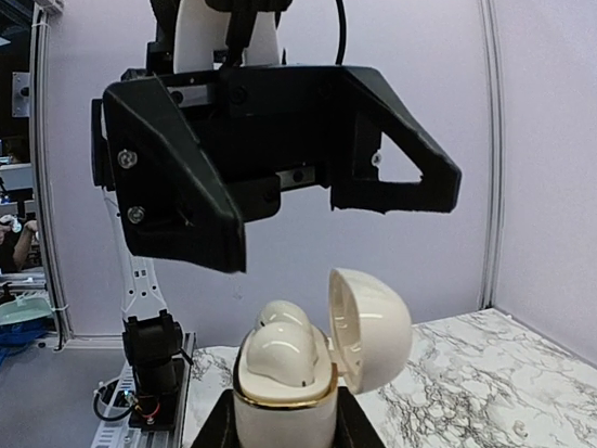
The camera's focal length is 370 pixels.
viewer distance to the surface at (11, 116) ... 67.9 cm
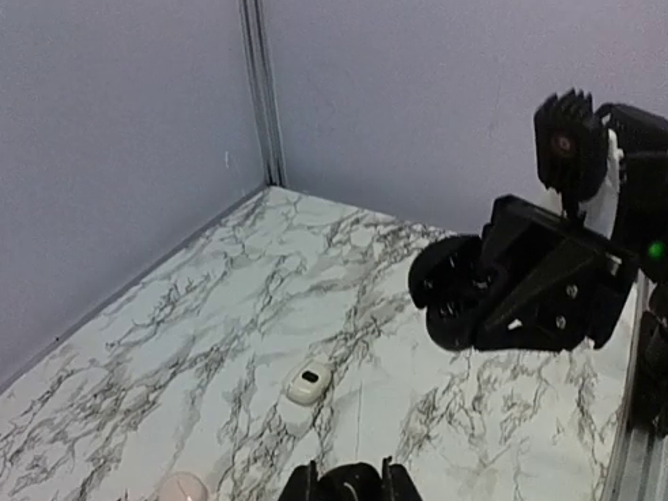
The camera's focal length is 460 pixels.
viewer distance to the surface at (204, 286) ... 67.9 cm
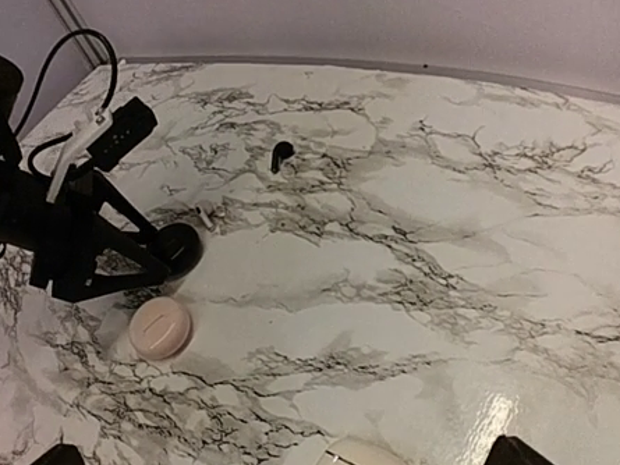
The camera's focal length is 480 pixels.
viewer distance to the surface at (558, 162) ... 33.8 cm
